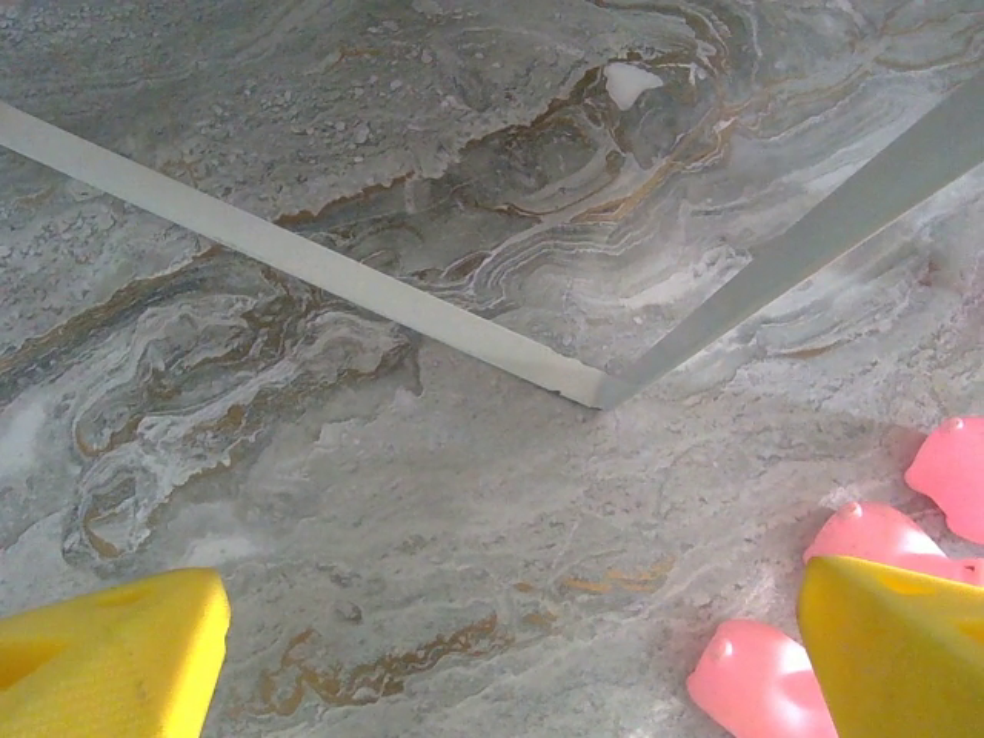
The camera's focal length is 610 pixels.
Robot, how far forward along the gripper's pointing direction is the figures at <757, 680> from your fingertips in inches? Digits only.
1.2
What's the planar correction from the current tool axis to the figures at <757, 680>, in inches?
right by 2.4, then down by 2.4
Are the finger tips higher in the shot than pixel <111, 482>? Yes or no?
No
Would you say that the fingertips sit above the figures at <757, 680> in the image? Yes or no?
Yes
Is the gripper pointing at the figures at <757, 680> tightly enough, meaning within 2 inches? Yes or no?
No
